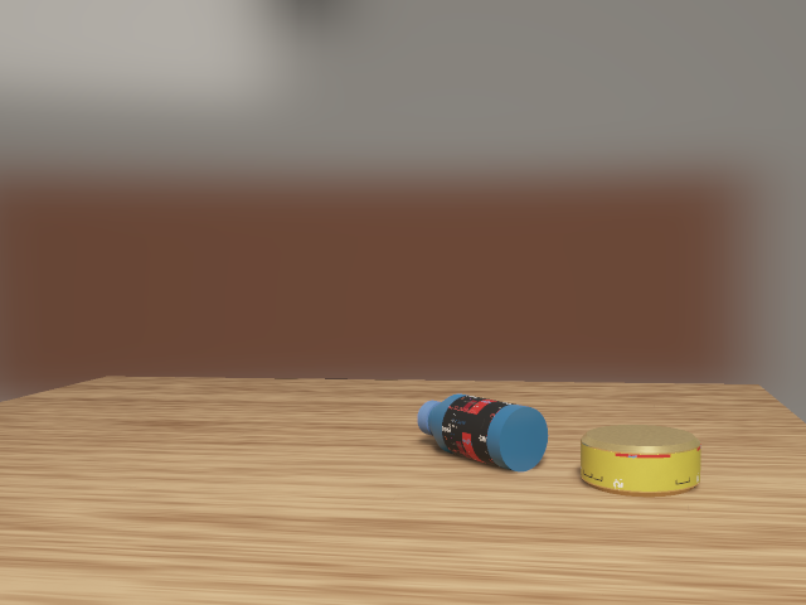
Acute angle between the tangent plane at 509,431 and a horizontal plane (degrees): 89°
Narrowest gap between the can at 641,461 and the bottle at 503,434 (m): 0.037 m
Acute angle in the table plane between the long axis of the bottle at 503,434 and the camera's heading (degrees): 34°
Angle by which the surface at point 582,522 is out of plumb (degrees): 90°
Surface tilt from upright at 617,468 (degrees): 0°
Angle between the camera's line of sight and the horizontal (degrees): 3°
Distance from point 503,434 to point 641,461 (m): 0.111 m
